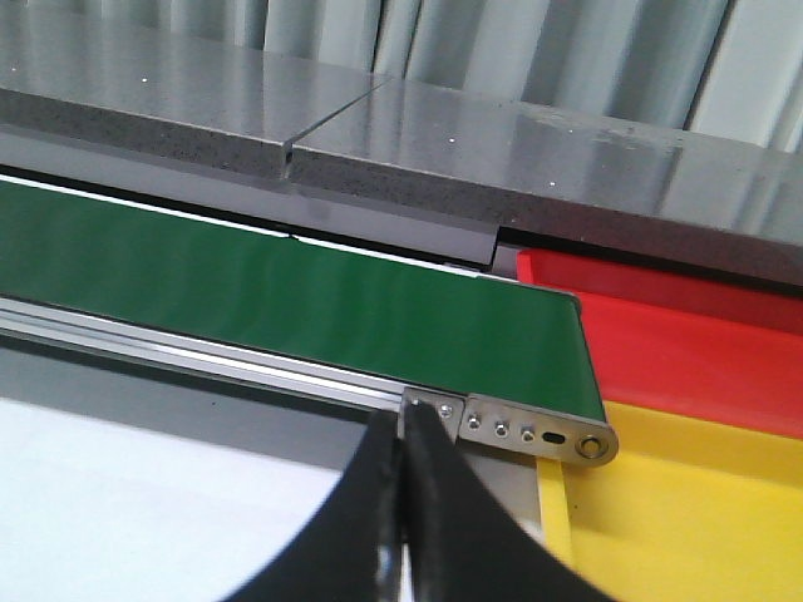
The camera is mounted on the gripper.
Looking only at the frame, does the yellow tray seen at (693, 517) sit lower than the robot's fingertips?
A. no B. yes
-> B
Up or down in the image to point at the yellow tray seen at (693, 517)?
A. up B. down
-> B
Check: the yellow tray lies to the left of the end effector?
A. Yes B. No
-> B
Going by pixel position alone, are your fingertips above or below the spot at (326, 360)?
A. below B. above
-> A
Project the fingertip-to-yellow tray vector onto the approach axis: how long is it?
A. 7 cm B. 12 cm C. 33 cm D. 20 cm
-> D
